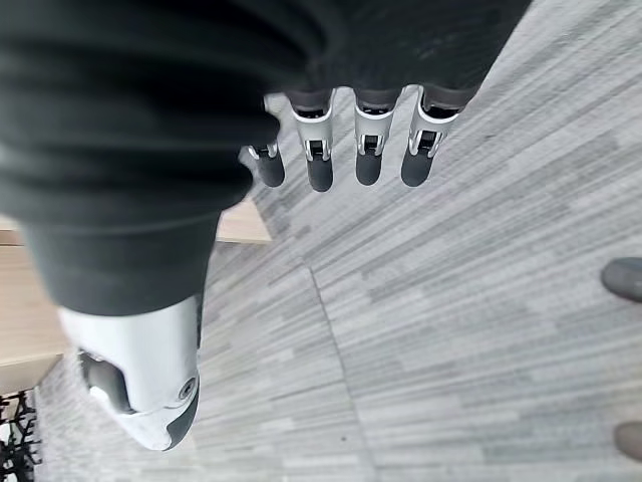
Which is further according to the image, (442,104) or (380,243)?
(380,243)

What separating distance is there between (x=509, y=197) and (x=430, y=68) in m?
0.59

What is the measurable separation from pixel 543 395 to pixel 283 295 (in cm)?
64.6

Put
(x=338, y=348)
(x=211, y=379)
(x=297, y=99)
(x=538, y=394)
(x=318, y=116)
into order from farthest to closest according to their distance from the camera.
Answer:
(x=211, y=379) > (x=338, y=348) > (x=538, y=394) > (x=318, y=116) > (x=297, y=99)

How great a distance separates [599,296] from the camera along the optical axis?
1.596ft

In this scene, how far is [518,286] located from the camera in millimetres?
557

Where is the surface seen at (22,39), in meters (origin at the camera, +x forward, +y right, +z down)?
(0.036, -0.032, -0.025)

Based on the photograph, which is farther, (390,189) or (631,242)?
(390,189)

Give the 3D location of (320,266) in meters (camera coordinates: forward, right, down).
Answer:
(0.864, 0.043, 0.031)

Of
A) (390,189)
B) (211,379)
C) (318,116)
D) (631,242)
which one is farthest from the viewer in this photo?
(211,379)

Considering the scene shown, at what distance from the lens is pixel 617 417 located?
0.48 m

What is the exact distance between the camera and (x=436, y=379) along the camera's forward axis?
66.2 centimetres

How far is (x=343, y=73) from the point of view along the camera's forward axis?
6.6 centimetres

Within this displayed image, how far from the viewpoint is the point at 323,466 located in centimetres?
87.7

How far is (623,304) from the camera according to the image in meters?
0.47

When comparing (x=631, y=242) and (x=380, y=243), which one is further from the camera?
(x=380, y=243)

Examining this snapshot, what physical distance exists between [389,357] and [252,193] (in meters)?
0.66

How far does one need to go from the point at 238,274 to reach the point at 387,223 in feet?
1.96

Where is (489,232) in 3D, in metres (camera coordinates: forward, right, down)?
(0.583, 0.337, -0.041)

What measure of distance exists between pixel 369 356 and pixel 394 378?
0.07 metres

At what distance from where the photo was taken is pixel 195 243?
55mm

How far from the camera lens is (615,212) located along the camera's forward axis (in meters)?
0.46

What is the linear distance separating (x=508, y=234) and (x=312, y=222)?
0.47m
